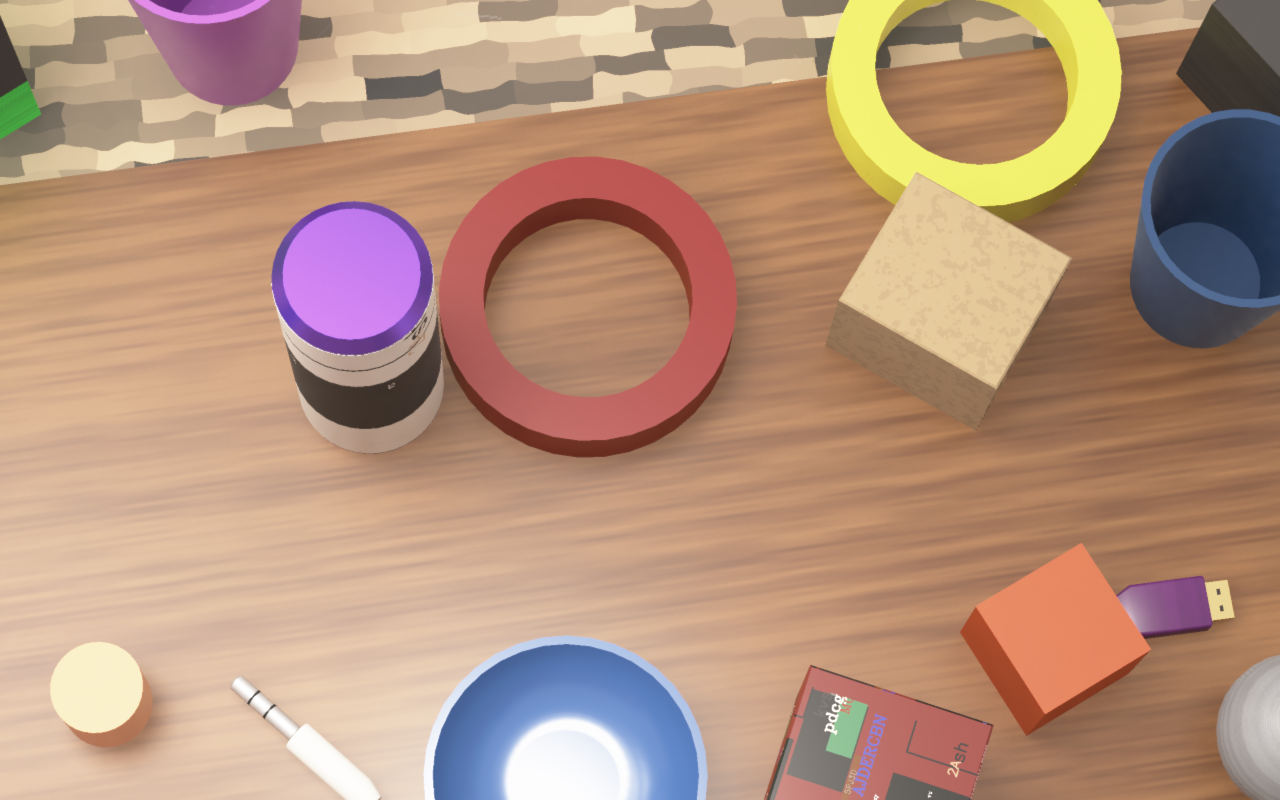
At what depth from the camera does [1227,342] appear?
1.192m

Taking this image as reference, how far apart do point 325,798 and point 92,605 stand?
0.110 m

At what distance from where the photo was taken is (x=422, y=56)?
3.996 ft

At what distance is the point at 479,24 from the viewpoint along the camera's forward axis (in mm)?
1222

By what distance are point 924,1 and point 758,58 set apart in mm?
67

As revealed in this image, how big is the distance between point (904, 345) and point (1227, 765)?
18.5 centimetres

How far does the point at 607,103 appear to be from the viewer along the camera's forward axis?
1215mm

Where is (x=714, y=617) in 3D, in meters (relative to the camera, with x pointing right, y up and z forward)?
(0.027, -0.079, 1.162)

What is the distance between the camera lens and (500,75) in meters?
1.217

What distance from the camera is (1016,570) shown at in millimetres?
1170

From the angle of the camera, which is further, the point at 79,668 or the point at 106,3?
the point at 106,3

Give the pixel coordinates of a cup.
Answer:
[1210,230]

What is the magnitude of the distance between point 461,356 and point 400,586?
8.6cm

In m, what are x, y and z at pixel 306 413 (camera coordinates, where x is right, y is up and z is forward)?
(-0.121, -0.005, 1.165)

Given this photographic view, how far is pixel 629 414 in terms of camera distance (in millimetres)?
1157

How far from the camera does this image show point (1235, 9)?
1157 mm
